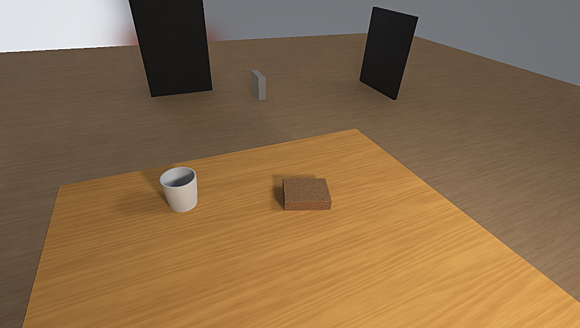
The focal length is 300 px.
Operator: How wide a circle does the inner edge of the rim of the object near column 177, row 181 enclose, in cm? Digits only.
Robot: 6.4
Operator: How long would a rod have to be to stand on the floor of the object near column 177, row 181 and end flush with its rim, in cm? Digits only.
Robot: 6.8
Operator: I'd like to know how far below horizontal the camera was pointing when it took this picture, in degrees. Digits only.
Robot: 35
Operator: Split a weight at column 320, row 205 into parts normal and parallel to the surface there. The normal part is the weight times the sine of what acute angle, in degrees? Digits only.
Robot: 0
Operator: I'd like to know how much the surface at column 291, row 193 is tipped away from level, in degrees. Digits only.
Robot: 0
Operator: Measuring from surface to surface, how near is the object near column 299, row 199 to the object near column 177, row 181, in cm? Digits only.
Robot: 18.2
